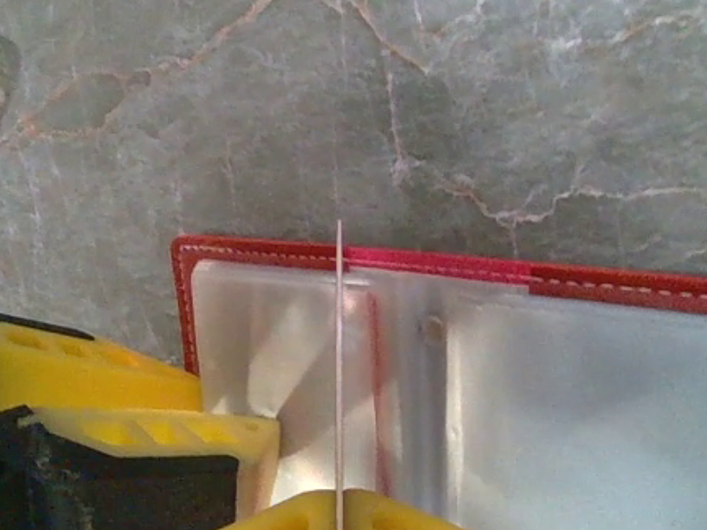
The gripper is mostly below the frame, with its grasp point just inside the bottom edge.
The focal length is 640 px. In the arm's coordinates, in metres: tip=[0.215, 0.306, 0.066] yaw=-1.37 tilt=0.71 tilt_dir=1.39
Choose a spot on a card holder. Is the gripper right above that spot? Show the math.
Card holder: at (650, 450)
Going straight down, the gripper lands at: (479, 424)
Offset right in the image ≈ 0.031 m
Offset up in the image ≈ 0.004 m
Image right, in the arm's axes = (cos(yaw), sin(yaw)) = (cos(-1.37), sin(-1.37)) = (0.199, -0.980)
Image up, in the arm's axes = (-sin(yaw), cos(yaw)) = (0.980, 0.199)
Move = offset right · image right + offset up · image up = 0.031 · (0.199, -0.980) + 0.004 · (0.980, 0.199) = (0.010, -0.030) m
Target = tip + move = (0.215, 0.306) + (0.010, -0.030) = (0.225, 0.276) m
Length of the move = √(0.010² + (-0.030)²) = 0.032 m
Lined up (within 0.02 m)? 0.032 ≥ 0.02, so no
